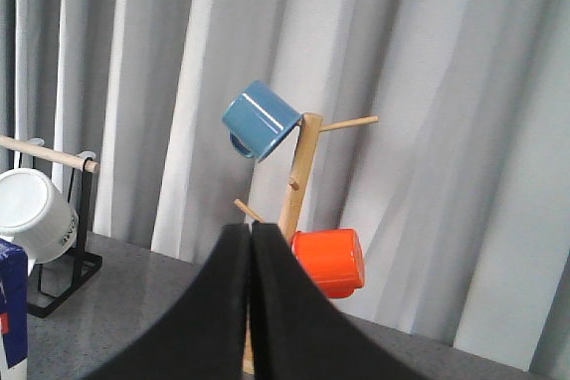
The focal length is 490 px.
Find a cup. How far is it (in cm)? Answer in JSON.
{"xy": [259, 119], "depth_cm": 53.0}
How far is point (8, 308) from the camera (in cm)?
35.0
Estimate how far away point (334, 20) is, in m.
0.599
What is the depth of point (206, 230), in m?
0.755
